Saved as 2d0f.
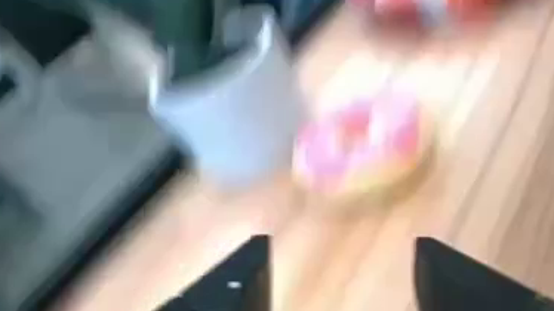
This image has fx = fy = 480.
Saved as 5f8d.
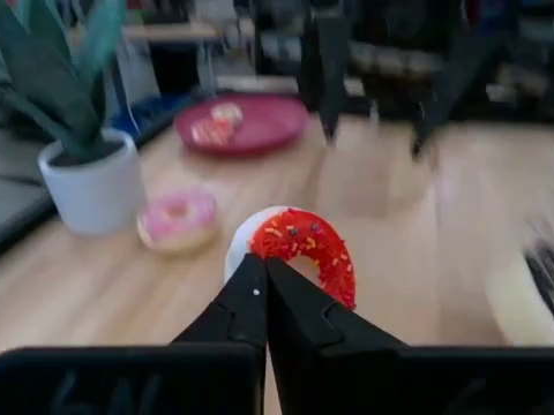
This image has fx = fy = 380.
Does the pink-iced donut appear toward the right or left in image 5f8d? left
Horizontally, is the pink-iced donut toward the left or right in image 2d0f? right
